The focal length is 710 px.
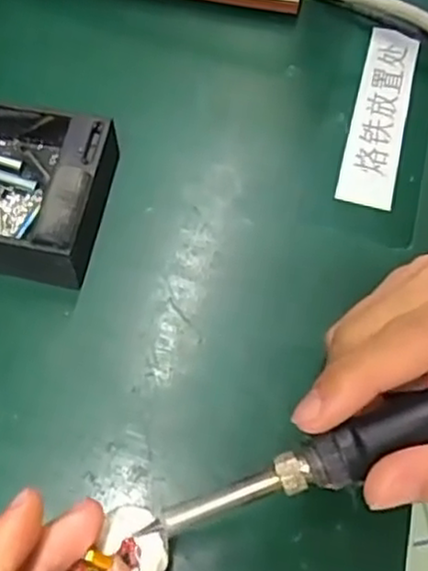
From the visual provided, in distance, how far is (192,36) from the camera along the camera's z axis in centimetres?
41.2

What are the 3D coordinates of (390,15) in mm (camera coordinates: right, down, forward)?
(91, -141, 372)

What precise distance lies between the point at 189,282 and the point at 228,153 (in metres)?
0.08

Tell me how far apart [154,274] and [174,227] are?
0.087 ft

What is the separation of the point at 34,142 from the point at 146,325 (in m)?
0.11

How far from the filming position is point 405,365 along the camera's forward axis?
240mm

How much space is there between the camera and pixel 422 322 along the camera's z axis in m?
0.25

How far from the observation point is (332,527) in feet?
0.93

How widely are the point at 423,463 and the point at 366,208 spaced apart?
14.6 centimetres

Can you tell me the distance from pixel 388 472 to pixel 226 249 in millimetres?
131

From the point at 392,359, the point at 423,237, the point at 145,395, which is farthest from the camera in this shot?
the point at 423,237

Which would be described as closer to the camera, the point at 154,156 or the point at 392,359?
the point at 392,359

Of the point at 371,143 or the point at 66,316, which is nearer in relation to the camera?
the point at 66,316

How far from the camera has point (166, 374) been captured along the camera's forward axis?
306mm

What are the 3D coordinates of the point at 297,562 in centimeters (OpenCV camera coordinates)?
(2.9, 10.1, 27.9)

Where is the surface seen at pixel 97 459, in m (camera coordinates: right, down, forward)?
(-0.048, 0.070, 0.290)

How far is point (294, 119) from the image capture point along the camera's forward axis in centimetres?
37.7

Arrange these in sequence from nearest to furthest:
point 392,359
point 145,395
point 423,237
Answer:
point 392,359 → point 145,395 → point 423,237

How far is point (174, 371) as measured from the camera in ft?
1.01

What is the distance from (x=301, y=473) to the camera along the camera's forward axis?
245 millimetres

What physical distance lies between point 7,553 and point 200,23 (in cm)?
31.2

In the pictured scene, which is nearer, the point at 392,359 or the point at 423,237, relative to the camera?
the point at 392,359

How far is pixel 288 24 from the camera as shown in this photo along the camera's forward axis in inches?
15.60
